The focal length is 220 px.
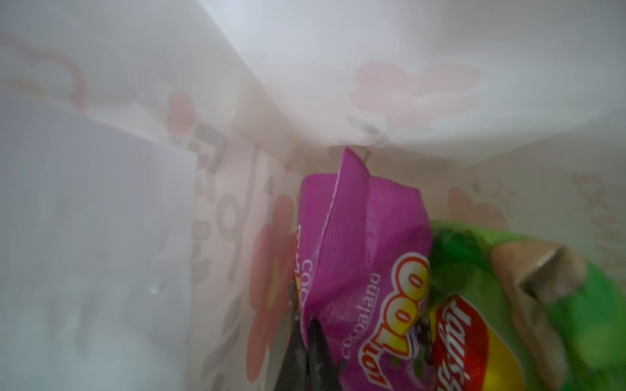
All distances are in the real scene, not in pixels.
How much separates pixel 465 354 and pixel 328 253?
7.2 cm

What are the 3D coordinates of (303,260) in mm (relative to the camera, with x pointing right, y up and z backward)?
(-1, -19, -82)

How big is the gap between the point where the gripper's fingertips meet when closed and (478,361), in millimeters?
71

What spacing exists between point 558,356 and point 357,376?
0.221 ft

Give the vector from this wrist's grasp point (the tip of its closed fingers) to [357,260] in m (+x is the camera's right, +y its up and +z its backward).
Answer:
(0.022, 0.030, 0.002)

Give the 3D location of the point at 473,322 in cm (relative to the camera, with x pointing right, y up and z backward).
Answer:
(7.0, -4.5, -9.2)

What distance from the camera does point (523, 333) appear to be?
8.1 centimetres

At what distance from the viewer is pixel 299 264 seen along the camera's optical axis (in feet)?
0.268

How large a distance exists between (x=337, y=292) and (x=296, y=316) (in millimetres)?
24

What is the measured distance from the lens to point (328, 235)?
0.274 ft

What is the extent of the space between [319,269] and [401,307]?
0.039 metres

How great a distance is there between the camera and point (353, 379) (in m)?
0.085

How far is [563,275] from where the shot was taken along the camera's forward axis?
0.074 metres

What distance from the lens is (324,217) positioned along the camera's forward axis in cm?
8.7

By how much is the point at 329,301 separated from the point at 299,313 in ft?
0.041

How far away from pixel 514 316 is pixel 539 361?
1.4 centimetres

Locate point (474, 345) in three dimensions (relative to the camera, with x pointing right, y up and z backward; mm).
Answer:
(69, -53, -90)

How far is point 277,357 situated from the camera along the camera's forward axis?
0.528 feet

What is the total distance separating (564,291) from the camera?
0.241 feet

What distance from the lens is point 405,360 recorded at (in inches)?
3.46
